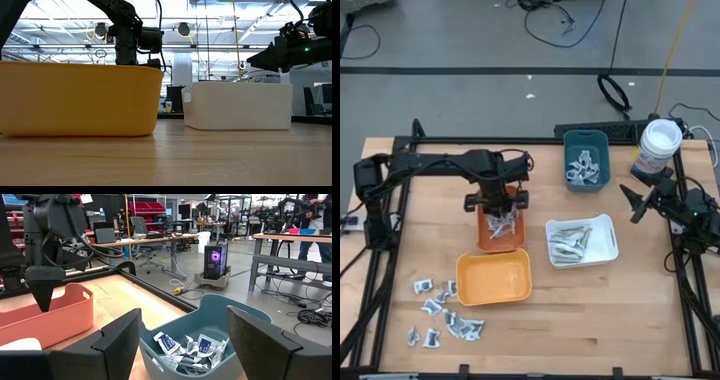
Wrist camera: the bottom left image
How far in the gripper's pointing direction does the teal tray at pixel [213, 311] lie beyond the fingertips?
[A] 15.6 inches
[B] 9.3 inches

B

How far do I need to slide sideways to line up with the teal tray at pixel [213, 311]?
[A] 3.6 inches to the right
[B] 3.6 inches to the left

A

